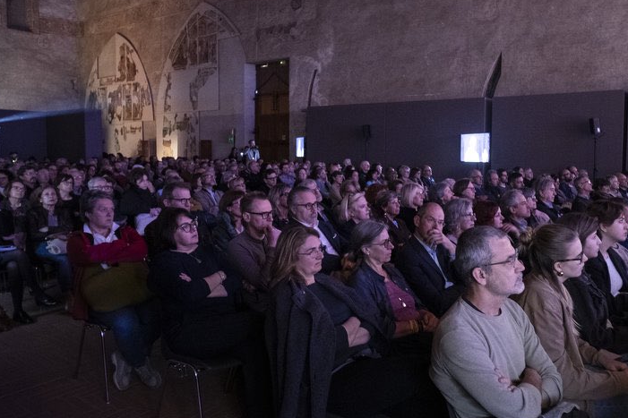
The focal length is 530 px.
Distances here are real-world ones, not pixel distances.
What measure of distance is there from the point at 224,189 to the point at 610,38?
9.19m

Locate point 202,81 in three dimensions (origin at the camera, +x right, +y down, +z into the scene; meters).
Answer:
(-4.13, -4.81, 20.32)

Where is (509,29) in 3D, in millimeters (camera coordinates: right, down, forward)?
(4913, -4510, 12761)

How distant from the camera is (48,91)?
24.7 meters

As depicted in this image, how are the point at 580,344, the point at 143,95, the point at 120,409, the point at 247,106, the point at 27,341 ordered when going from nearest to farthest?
1. the point at 580,344
2. the point at 120,409
3. the point at 27,341
4. the point at 247,106
5. the point at 143,95

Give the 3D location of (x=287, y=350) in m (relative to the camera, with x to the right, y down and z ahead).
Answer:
(-0.11, 0.61, 2.33)

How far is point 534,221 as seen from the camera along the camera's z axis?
5.66 metres

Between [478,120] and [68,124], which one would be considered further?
[68,124]

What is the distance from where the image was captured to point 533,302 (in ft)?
8.15

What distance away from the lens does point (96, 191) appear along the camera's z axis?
14.5 ft

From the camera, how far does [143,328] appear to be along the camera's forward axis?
3.86 m

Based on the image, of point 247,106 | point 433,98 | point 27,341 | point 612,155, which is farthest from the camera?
point 247,106

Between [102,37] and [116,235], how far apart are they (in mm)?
22934

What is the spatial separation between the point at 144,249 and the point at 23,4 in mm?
24628

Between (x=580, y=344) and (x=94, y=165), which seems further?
(x=94, y=165)

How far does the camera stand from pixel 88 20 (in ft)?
82.0

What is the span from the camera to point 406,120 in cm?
1474

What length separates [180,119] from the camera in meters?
21.3

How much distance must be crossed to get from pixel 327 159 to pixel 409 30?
15.3ft

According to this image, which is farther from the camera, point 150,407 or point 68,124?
point 68,124

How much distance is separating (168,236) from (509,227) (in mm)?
2776

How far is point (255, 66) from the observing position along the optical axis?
19.0 metres

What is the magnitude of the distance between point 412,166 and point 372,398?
12.8 metres
